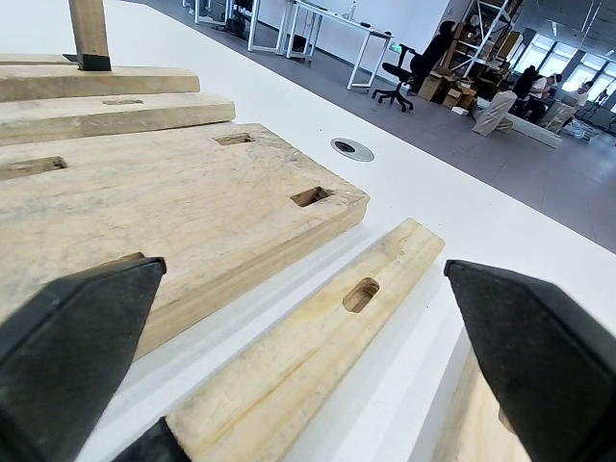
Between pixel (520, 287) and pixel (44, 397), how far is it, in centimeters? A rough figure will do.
9 centimeters or so.

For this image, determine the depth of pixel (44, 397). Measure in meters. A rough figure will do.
I'd estimate 0.05 meters.

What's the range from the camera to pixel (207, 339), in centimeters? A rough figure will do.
Around 13 centimeters.

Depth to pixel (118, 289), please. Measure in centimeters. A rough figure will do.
Roughly 7 centimeters.

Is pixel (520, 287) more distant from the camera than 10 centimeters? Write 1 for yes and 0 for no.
0

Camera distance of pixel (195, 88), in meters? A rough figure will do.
Somewhere near 0.32 meters.

